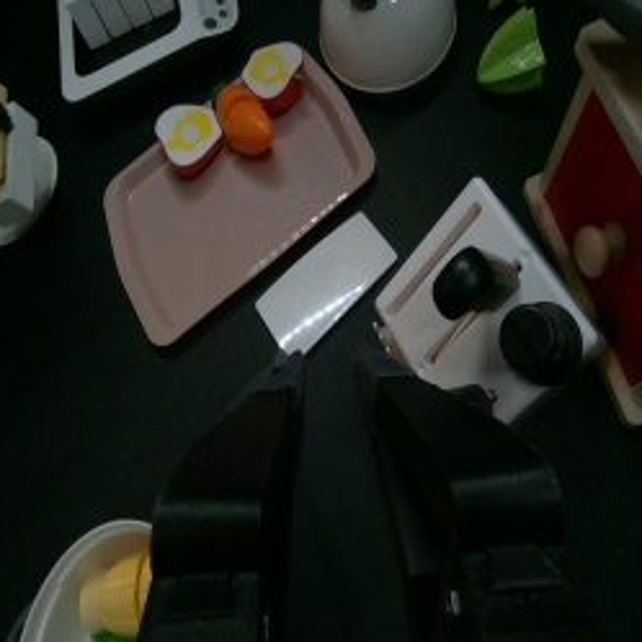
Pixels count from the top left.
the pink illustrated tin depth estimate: Pink illustrated tin not found
pink tray position in the image: (233, 225)
